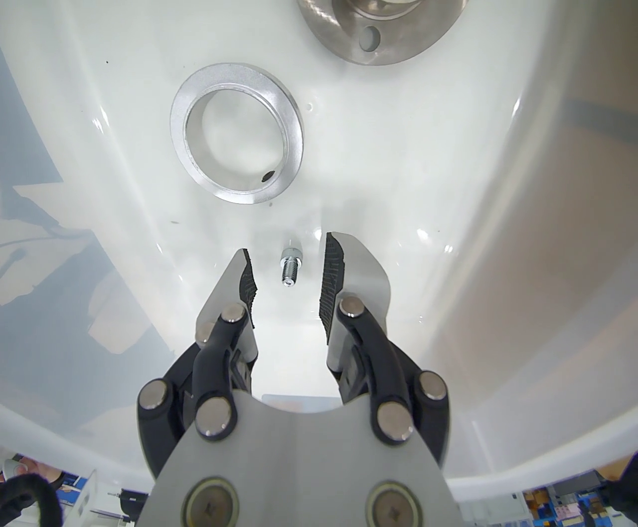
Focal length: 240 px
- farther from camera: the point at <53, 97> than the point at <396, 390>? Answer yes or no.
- yes
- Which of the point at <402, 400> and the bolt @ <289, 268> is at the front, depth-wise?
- Should be the point at <402, 400>.
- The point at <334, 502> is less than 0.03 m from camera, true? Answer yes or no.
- no
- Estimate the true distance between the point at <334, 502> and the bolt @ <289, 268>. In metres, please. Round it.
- It comes to 0.10 m.
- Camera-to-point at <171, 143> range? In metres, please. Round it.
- Roughly 0.10 m from the viewpoint.
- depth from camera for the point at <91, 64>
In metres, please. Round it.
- Depth: 0.09 m.
